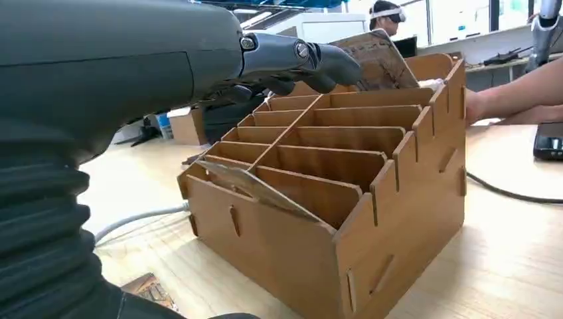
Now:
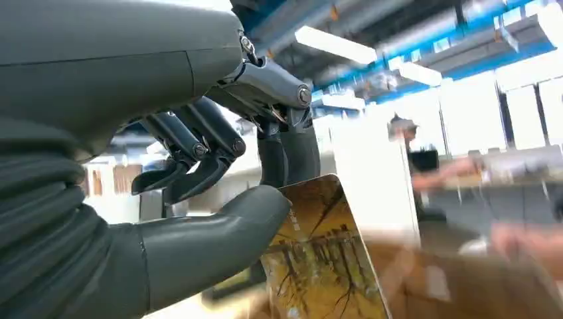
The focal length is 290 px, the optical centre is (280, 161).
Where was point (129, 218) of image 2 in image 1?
hidden
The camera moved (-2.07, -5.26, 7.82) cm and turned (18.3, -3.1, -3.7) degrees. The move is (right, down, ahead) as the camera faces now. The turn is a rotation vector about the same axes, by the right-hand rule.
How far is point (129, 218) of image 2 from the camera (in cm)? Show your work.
Match in image 1: hidden, so can't triangulate
Depth by eye ≈ 155.1 cm
